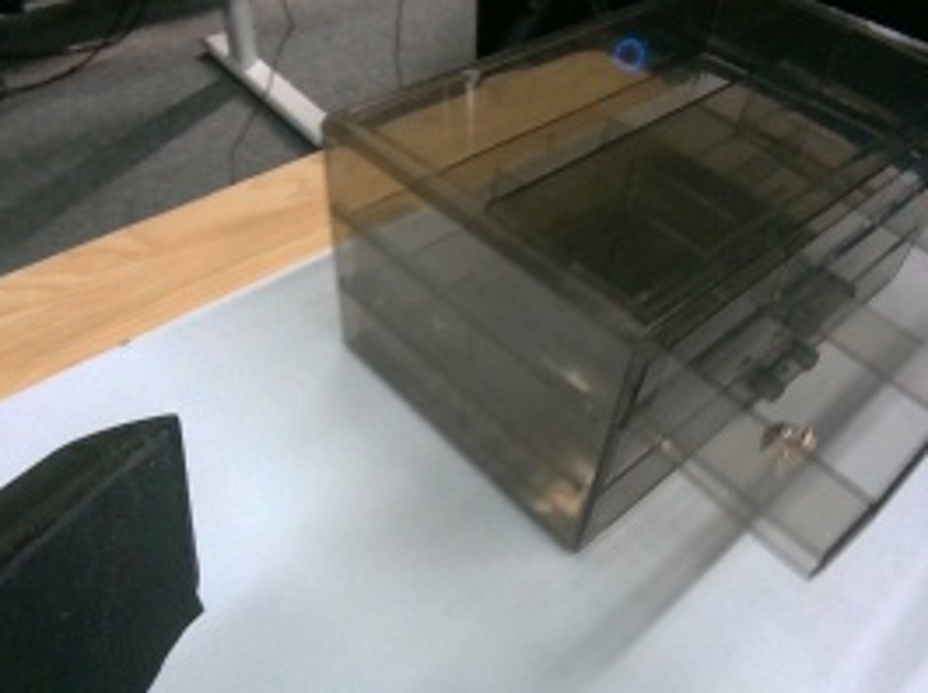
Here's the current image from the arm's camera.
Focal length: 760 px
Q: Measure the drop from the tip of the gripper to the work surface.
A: 14.3 centimeters
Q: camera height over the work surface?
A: 23.5 centimeters
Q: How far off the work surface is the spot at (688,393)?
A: 9.2 centimeters
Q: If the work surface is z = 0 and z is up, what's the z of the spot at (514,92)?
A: 8.8 centimeters
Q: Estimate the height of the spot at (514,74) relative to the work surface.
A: 9.5 centimeters
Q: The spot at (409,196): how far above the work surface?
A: 10.0 centimeters
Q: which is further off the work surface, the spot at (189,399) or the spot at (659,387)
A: The spot at (659,387)
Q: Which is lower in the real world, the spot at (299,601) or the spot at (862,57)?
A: The spot at (299,601)
